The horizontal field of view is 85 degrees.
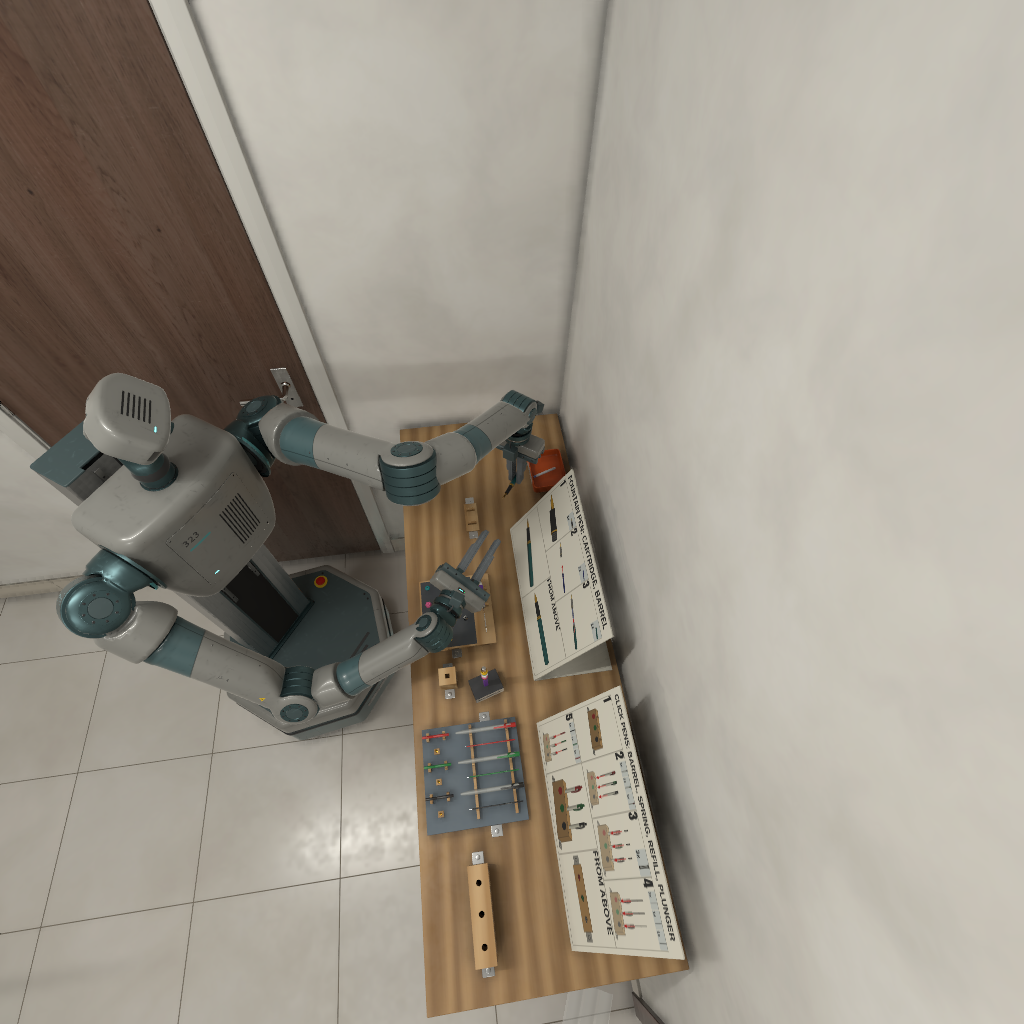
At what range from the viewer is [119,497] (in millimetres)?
1030

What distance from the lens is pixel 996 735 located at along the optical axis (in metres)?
0.37

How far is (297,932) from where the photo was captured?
1.73m

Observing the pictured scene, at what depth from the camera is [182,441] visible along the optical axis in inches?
43.27

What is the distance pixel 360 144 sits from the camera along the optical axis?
1.06 m

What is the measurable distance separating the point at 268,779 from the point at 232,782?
12.3cm

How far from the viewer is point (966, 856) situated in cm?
40.5

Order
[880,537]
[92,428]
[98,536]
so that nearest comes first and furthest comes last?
[880,537] → [92,428] → [98,536]

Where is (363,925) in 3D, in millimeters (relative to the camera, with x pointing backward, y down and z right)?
(-1739, 1288, -463)

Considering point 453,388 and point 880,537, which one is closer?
point 880,537

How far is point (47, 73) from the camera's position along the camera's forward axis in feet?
2.98

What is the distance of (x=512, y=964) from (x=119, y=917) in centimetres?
146.2

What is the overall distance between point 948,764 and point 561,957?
3.169ft

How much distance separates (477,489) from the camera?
1627 millimetres

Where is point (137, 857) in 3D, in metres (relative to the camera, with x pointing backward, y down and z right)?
(-1.829, 1.132, -1.227)

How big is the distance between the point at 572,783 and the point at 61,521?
6.306 ft

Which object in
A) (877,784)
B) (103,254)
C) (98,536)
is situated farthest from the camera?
(103,254)

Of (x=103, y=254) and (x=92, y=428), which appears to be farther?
(x=103, y=254)

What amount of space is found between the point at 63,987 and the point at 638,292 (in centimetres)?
246.6

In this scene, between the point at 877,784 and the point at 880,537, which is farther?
the point at 877,784

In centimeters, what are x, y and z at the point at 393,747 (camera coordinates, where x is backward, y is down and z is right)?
(-200.7, 84.7, -42.6)

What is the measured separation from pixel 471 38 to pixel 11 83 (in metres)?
0.76

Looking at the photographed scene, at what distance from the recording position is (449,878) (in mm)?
1135
